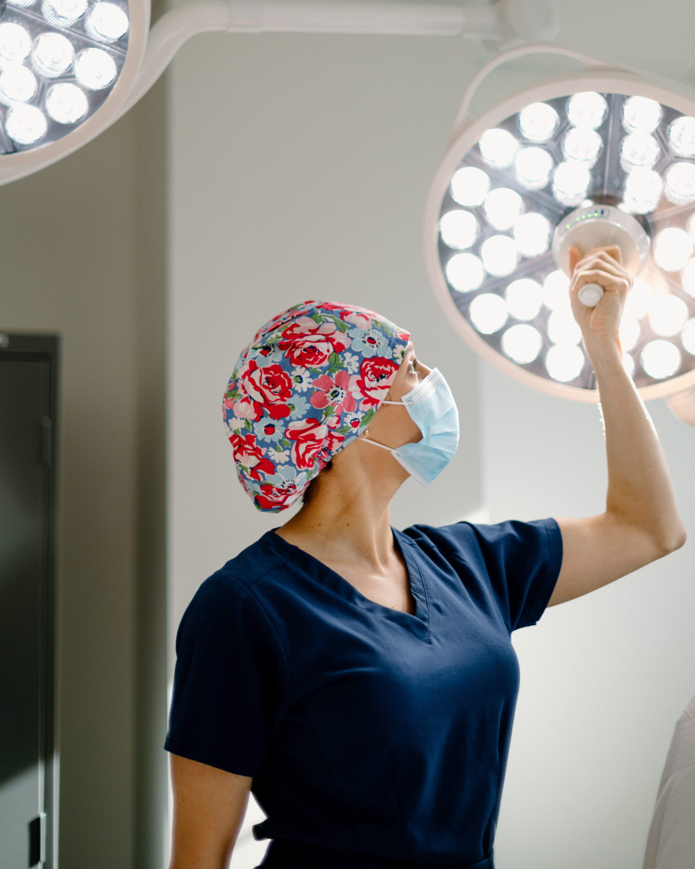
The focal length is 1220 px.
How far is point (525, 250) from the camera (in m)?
1.430
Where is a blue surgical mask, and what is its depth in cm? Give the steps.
Location: (432, 428)
Edge pixels: (420, 483), (438, 368)
Apparent span = √((438 − 420)² + (483 − 368)²) = 116 px
Real span ≈ 14.6 cm
Distance = focal length × real span ÷ apparent span = 1220 × 14.6 ÷ 116 = 153.6 cm
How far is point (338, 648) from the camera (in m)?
1.354
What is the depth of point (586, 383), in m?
1.469
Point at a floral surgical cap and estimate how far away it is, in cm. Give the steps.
Location: (307, 394)
Edge pixels: (242, 485), (366, 309)
Apparent span = √((366 − 242)² + (485 − 309)²) = 215 px
Real span ≈ 25.9 cm
Distance = focal length × real span ÷ apparent span = 1220 × 25.9 ÷ 215 = 147.0 cm
